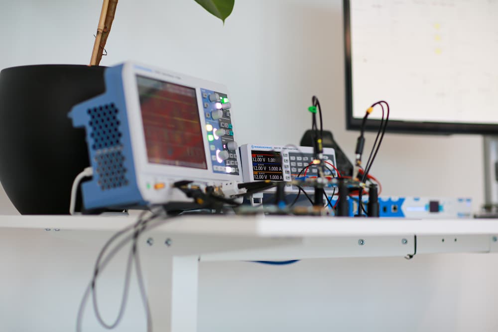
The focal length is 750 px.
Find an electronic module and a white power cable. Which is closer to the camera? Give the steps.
Electronic module: pixel (283, 164), depth: about 124.3 cm
White power cable: pixel (75, 187), depth: about 109.2 cm
Comparison: 109.2 < 124.3
Closer: white power cable
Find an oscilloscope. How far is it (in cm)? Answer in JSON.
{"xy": [157, 137], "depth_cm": 100.7}
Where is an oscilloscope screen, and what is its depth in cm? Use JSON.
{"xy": [171, 124], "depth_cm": 104.0}
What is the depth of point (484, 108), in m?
1.613
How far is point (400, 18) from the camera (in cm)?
157.3
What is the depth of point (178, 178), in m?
1.013
